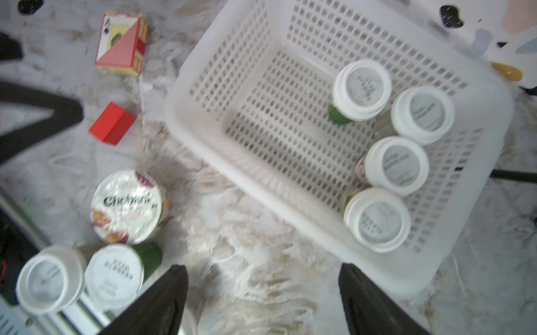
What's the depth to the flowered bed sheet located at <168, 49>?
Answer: Flowered bed sheet not found.
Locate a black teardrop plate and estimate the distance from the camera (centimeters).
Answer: Black teardrop plate not visible.
How far back from the lens is the white basket located at <203, 136>?
Answer: Around 22.5 centimeters.
